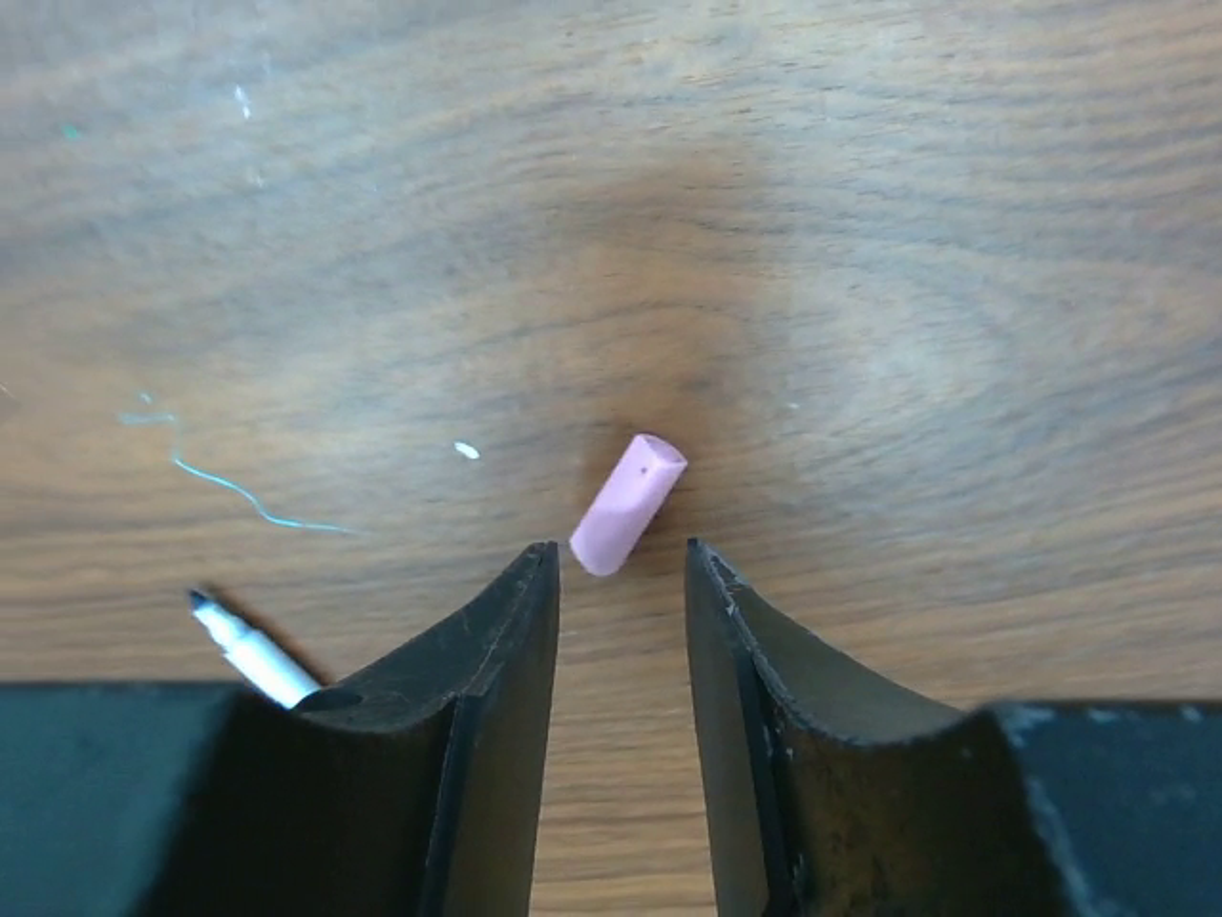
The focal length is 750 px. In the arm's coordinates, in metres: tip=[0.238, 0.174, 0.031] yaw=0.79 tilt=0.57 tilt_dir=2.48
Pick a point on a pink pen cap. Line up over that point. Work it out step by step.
Pink pen cap: pixel (652, 467)
Where the gripper would land: (623, 537)
Error right in the picture ≈ 0.006 m
Error up in the picture ≈ 0.016 m
Picture right, in the arm's axes = (cos(yaw), sin(yaw)) = (cos(0.79), sin(0.79)) = (0.704, 0.710)
Picture up, in the arm's axes = (-sin(yaw), cos(yaw)) = (-0.710, 0.704)
Move = error right × picture right + error up × picture up = 0.006 × (0.704, 0.710) + 0.016 × (-0.710, 0.704) = (-0.007, 0.016) m
New position = tip + move = (0.238, 0.174) + (-0.007, 0.016) = (0.231, 0.190) m
Distance to move = √((-0.007)² + 0.016²) = 0.017 m
Lined up before moving (within 0.02 m)? 0.017 < 0.02, so yes
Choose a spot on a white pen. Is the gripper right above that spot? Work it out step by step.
White pen: pixel (249, 648)
Where the gripper would land: (623, 537)
Error right in the picture ≈ -0.091 m
Error up in the picture ≈ -0.034 m
Picture right, in the arm's axes = (cos(yaw), sin(yaw)) = (cos(0.79), sin(0.79)) = (0.704, 0.710)
Picture up, in the arm's axes = (-sin(yaw), cos(yaw)) = (-0.710, 0.704)
Move = error right × picture right + error up × picture up = -0.091 × (0.704, 0.710) + (-0.034) × (-0.710, 0.704) = (-0.040, -0.089) m
New position = tip + move = (0.238, 0.174) + (-0.040, -0.089) = (0.198, 0.085) m
Distance to move = √((-0.040)² + (-0.089)²) = 0.098 m
Lined up (within 0.02 m)? 0.098 ≥ 0.02, so no
